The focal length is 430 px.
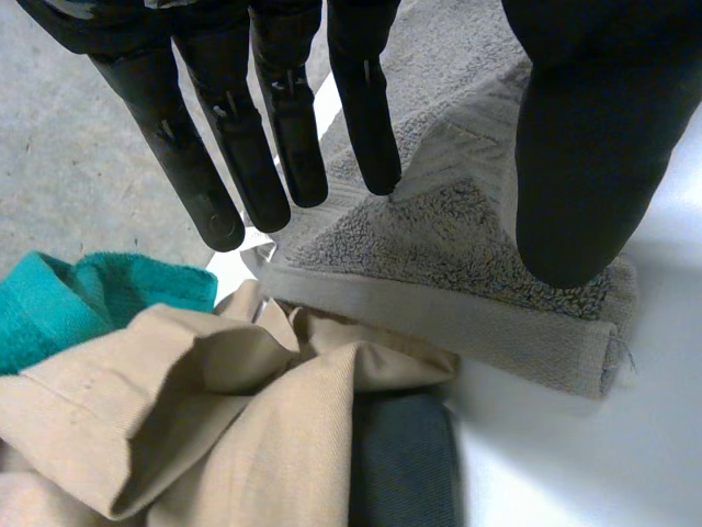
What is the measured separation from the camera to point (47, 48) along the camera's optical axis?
525 mm

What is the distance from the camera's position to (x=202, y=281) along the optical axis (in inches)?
12.53

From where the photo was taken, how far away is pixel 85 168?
0.56 m

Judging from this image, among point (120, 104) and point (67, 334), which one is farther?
point (120, 104)

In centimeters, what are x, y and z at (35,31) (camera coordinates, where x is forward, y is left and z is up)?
(51.9, 38.4, 28.6)

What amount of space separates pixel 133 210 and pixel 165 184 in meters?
0.06

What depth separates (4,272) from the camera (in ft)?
1.74

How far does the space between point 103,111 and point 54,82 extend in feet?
0.19

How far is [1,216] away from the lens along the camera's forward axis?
1.717 ft

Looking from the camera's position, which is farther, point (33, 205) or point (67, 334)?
point (33, 205)

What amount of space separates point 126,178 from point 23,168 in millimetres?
114

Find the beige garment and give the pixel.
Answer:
[221, 407]

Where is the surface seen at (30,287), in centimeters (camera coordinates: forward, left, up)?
(20.9, 15.8, -1.0)

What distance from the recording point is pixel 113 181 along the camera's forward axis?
57.2cm

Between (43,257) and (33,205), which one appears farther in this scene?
(33,205)

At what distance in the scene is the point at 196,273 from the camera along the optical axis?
0.32m

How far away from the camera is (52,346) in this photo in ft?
0.60

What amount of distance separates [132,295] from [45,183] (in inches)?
13.80
